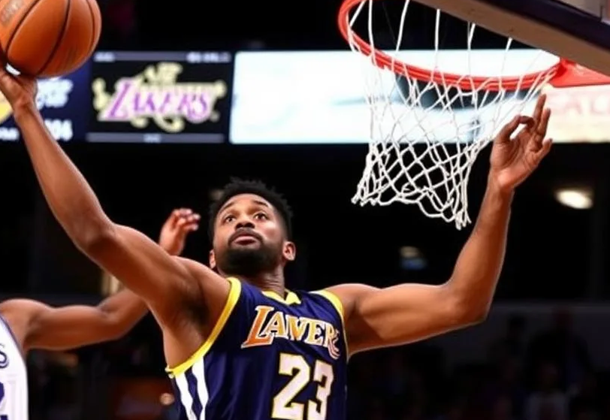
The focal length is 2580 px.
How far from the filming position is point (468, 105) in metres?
8.07

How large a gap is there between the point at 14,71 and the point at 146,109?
10049 millimetres

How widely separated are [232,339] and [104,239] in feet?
1.59

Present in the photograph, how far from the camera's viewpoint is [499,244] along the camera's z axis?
6.05 metres

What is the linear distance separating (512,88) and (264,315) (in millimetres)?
1762

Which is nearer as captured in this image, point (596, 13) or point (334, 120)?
point (596, 13)

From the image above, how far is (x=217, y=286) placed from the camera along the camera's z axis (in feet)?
19.2

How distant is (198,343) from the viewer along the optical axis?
5.85 m

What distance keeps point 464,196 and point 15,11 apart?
1.78 metres

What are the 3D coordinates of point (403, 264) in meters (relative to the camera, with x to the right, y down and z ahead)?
(0.68, 0.38, 17.89)

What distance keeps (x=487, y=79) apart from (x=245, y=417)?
83.5 inches

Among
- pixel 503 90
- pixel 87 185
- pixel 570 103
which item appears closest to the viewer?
pixel 87 185

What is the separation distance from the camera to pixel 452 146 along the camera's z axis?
8588 millimetres

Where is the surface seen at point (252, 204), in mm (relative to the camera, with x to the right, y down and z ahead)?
(-130, -13, 6345)

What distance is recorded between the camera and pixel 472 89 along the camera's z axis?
7.40m

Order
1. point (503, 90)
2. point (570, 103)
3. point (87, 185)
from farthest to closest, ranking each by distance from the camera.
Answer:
point (570, 103), point (503, 90), point (87, 185)

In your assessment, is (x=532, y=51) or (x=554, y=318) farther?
(x=554, y=318)

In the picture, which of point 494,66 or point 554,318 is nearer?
point 494,66

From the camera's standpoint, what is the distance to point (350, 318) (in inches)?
251

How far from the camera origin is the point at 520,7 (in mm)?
6109

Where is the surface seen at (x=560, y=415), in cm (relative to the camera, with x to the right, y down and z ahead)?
(144, 116, 1452)

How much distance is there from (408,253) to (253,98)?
9.07 ft

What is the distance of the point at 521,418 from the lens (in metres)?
14.8
